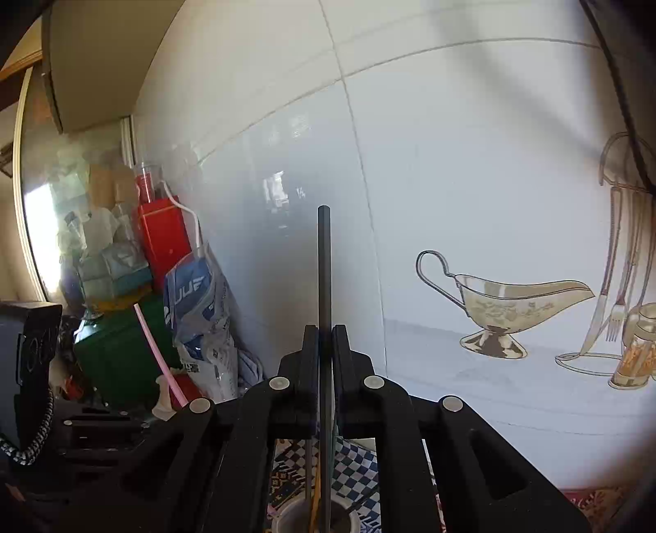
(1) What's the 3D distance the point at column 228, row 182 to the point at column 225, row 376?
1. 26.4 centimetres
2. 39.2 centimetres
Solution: 1
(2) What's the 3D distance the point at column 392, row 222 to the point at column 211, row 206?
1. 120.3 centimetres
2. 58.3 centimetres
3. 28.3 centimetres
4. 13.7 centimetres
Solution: 3
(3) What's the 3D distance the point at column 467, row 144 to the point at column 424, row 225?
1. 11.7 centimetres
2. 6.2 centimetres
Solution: 2
